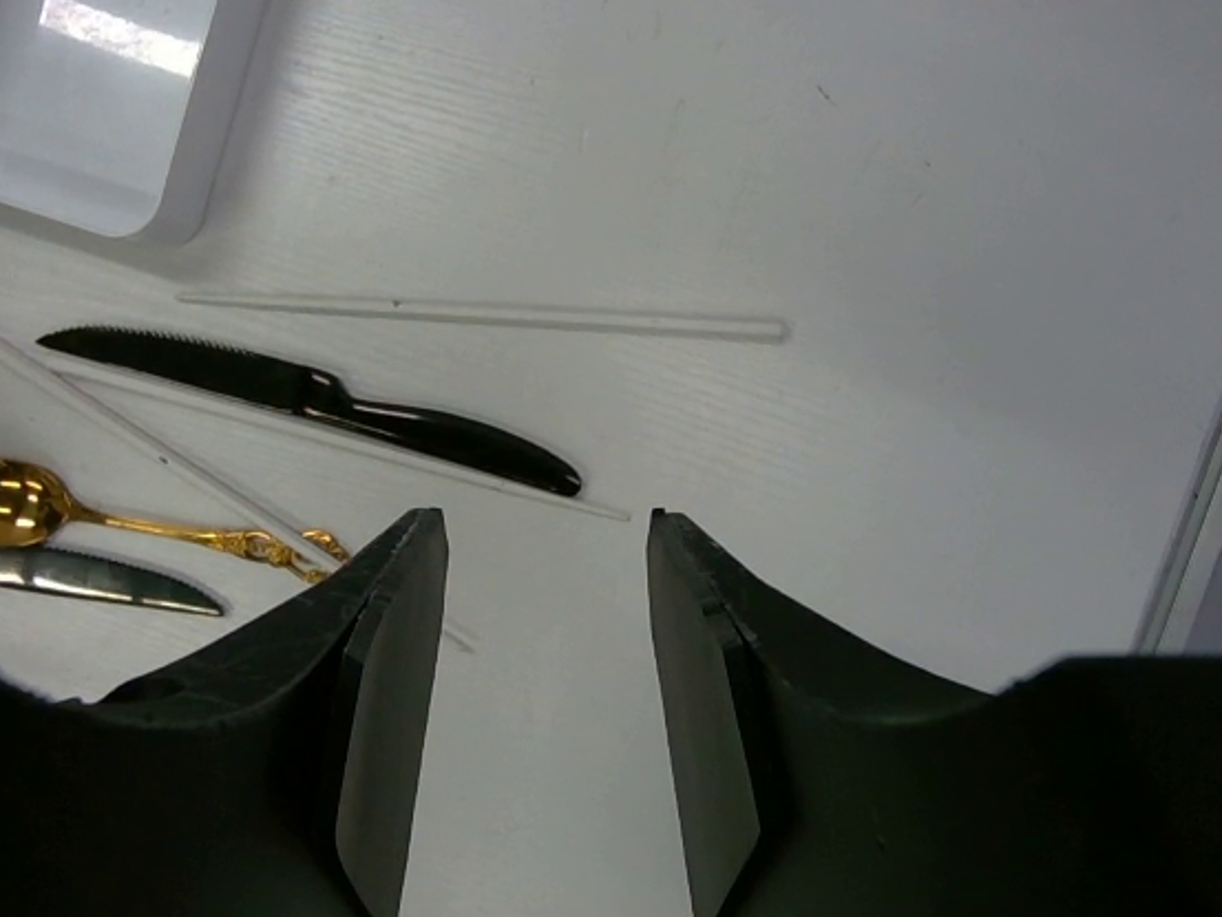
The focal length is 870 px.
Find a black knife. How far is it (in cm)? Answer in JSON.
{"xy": [297, 390], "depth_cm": 33.2}
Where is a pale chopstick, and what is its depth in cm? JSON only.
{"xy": [591, 321], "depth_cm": 32.6}
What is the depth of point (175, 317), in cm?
33.4
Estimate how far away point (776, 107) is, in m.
0.32
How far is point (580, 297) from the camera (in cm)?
32.9
